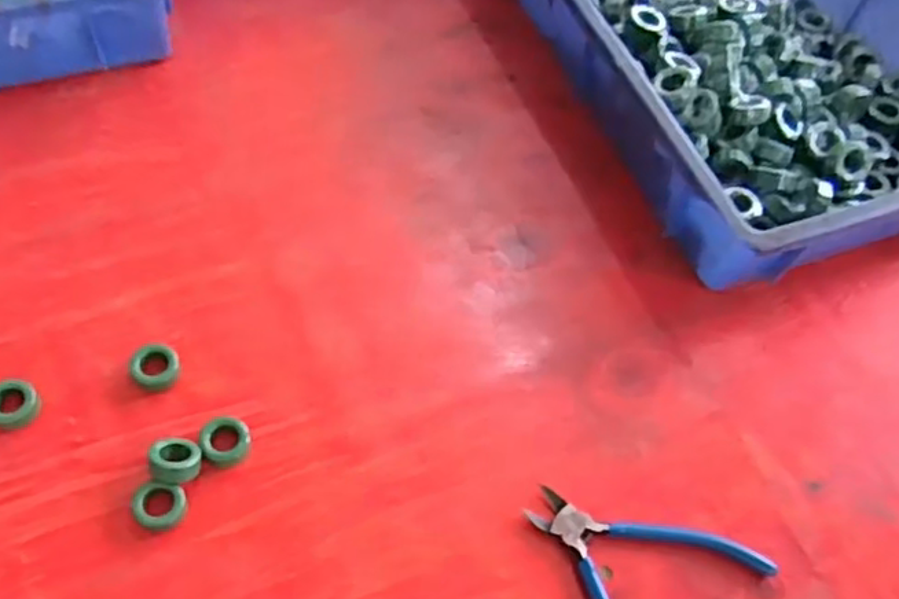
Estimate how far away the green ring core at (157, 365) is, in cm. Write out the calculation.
Opposite edges: (127, 368), (180, 368)
Actual size ~ 3.5 cm
Size in pixels = 180 - 127 = 53 px
Focal length ~ 790 px
Distance from the camera = focal length * actual size / size in pixels = 790 * 3.5 / 53 = 52.2 cm
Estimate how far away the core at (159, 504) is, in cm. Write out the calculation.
Opposite edges: (130, 506), (188, 506)
Actual size ~ 3.5 cm
Size in pixels = 188 - 130 = 58 px
Distance from the camera = focal length * actual size / size in pixels = 790 * 3.5 / 58 = 47.7 cm
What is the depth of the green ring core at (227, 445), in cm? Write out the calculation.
Opposite edges: (197, 442), (251, 442)
Actual size ~ 3.4 cm
Size in pixels = 251 - 197 = 54 px
Distance from the camera = focal length * actual size / size in pixels = 790 * 3.4 / 54 = 49.7 cm
